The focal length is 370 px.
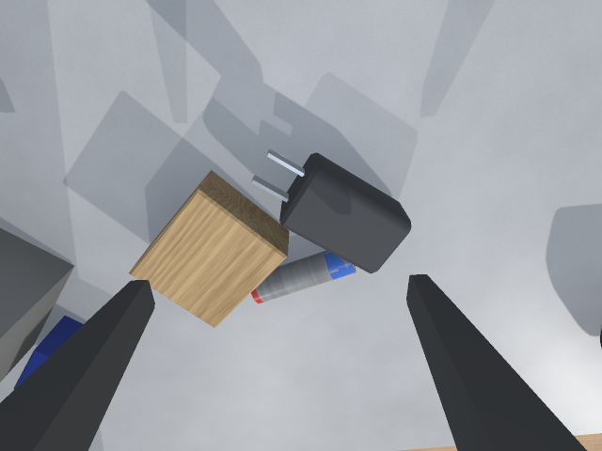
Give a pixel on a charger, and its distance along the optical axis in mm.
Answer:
(340, 211), 143 mm

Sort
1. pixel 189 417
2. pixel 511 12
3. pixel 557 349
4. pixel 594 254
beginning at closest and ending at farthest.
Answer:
pixel 511 12
pixel 594 254
pixel 557 349
pixel 189 417

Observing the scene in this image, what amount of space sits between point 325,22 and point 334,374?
0.181 metres

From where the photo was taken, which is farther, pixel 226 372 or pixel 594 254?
pixel 226 372

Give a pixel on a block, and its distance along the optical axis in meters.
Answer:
[213, 251], 0.153 meters

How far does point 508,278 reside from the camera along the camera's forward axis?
0.620 feet

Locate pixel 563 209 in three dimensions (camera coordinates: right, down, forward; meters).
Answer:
(0.121, -0.008, 0.172)

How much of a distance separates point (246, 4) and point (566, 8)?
11.8cm

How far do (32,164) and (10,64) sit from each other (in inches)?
1.60

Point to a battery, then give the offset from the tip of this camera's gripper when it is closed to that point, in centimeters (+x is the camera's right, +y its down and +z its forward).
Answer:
[302, 275], offset (0.8, 0.0, 3.7)

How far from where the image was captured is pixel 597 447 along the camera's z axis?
1.255m

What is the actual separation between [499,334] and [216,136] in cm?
18.0

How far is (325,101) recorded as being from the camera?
15.2 centimetres

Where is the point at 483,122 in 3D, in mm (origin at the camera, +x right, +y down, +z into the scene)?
(76, -43, 155)

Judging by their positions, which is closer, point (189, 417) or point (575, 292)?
point (575, 292)

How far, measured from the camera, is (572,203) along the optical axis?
0.171 meters

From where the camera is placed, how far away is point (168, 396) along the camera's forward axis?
8.93 inches

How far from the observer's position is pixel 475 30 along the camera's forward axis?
0.140m

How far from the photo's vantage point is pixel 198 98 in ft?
0.496

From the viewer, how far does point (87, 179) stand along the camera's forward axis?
16.7 centimetres
